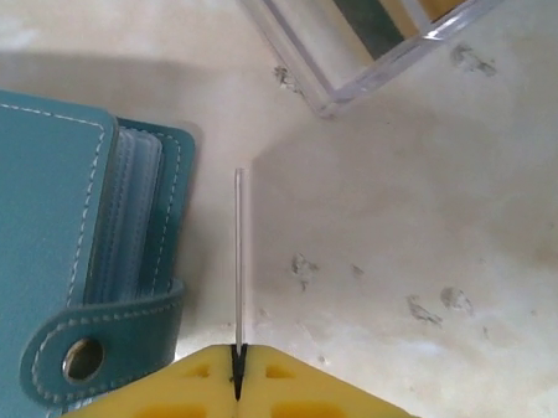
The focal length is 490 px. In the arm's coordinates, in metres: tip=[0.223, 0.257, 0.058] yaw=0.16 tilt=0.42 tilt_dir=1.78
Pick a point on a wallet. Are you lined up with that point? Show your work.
Wallet: at (20, 292)
Going straight down, the gripper lands at: (242, 304)
Error right in the image ~ -0.050 m
Error up in the image ~ 0.011 m
Image right, in the arm's axes = (cos(yaw), sin(yaw)) = (cos(0.16), sin(0.16)) = (0.987, 0.159)
Image up, in the arm's axes = (-sin(yaw), cos(yaw)) = (-0.159, 0.987)
Move = error right * image right + error up * image up = -0.050 * (0.987, 0.159) + 0.011 * (-0.159, 0.987) = (-0.051, 0.003) m
New position = tip + move = (0.223, 0.257) + (-0.051, 0.003) = (0.172, 0.260) m
Distance to move = sqrt((-0.051)**2 + 0.003**2) = 0.051 m
Lined up (within 0.02 m)? 0.051 >= 0.02, so no
